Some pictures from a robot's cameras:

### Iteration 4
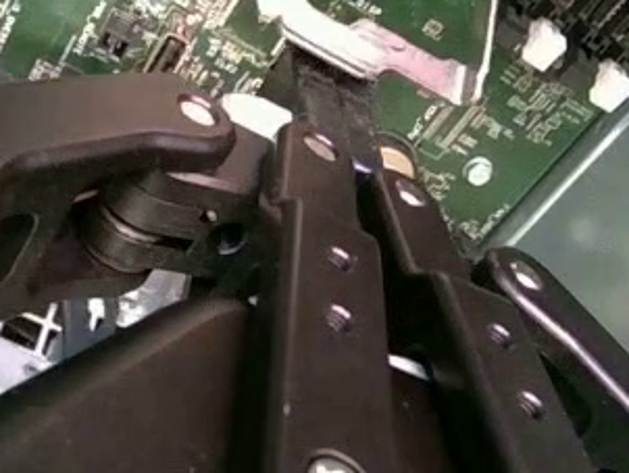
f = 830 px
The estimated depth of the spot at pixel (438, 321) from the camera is 0.099m.
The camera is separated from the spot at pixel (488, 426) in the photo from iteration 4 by 0.083m.
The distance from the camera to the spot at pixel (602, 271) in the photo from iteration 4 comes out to 0.198m.

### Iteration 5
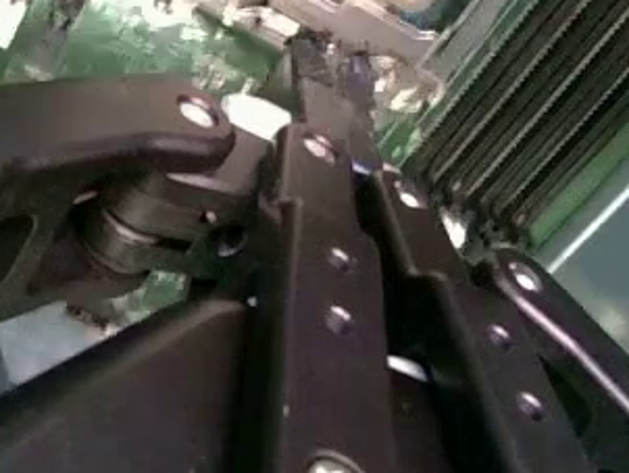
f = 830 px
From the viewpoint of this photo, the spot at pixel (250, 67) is 0.193m away.
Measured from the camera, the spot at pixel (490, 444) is 0.082m away.
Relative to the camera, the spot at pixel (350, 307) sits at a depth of 0.088m.

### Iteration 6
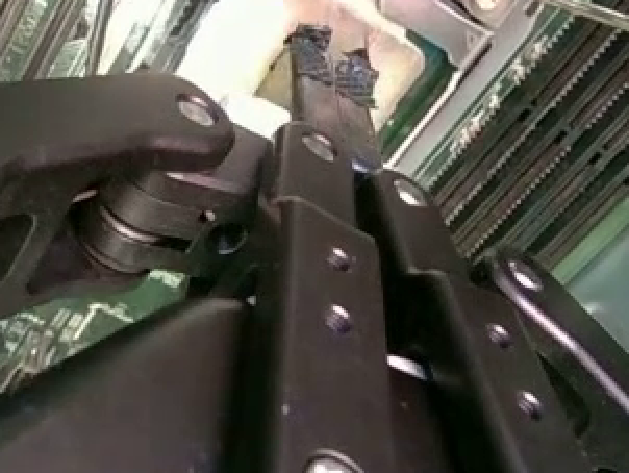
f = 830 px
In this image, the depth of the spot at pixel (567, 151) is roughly 0.188m.
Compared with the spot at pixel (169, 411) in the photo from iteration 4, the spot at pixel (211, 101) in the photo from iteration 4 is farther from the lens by 0.046m.
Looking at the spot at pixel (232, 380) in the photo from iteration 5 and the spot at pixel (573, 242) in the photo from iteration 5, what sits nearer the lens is the spot at pixel (232, 380) in the photo from iteration 5.
